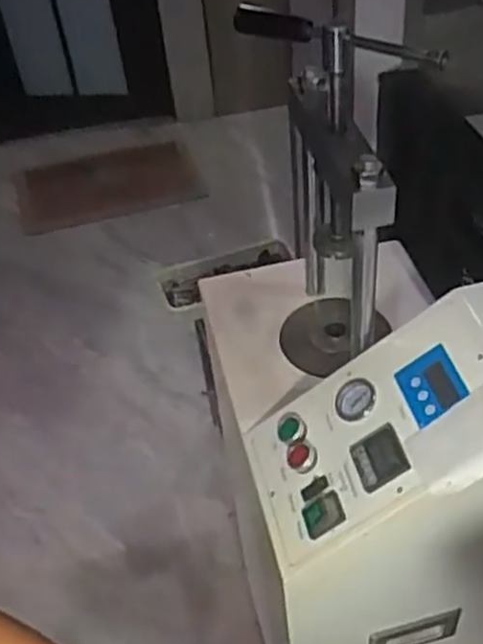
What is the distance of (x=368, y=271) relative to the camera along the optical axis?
0.733 m

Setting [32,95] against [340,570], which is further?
[32,95]

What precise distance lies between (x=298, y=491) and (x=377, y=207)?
28.1 cm

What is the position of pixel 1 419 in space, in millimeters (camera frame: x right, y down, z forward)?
(-542, 223, 1788)

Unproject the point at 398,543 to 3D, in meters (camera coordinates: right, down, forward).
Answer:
(0.146, 0.206, 0.695)

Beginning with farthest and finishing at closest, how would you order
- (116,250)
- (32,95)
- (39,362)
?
(32,95), (116,250), (39,362)

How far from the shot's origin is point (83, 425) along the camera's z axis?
176.9 cm

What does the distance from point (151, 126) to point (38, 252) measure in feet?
1.728

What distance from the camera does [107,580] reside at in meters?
1.533

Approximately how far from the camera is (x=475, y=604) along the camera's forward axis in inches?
32.06

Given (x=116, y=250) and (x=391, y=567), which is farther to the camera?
(x=116, y=250)

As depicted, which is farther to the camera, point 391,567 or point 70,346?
point 70,346

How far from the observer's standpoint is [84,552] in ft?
5.147

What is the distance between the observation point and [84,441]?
5.734 ft

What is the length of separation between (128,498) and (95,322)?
0.568m

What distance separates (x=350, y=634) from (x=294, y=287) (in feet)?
1.352

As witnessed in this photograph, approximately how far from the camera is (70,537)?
159.1 centimetres

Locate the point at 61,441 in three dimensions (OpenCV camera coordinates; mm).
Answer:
(-399, 269, 1750)

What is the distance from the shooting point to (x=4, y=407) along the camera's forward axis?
1.811 metres

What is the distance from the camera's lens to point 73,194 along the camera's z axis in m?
2.267

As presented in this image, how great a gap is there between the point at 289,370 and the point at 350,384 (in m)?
0.121

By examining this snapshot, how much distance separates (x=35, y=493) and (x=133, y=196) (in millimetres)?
964

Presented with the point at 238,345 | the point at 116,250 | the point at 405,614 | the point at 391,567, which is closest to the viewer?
the point at 391,567
